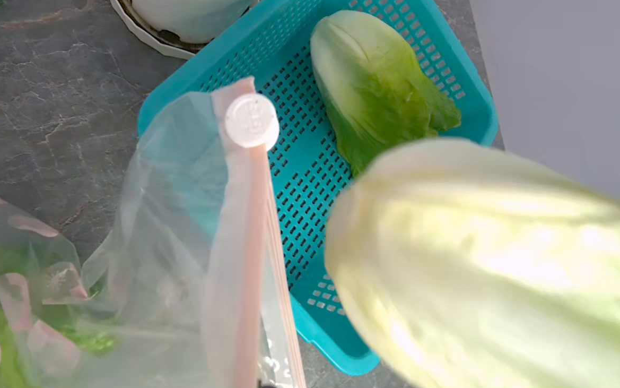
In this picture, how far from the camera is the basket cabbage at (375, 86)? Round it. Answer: Close to 37 centimeters.
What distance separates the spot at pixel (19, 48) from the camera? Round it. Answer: It's 27 centimeters away.
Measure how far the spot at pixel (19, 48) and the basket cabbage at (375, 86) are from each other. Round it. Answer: roughly 32 centimeters
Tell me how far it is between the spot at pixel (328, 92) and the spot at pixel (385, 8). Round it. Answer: The distance is about 12 centimeters.
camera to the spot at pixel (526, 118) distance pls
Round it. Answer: I'd say 70 centimeters.
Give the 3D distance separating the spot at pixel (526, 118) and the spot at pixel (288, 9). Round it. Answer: Somewhere around 54 centimeters.
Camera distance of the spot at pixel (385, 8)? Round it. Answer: Roughly 43 centimeters.
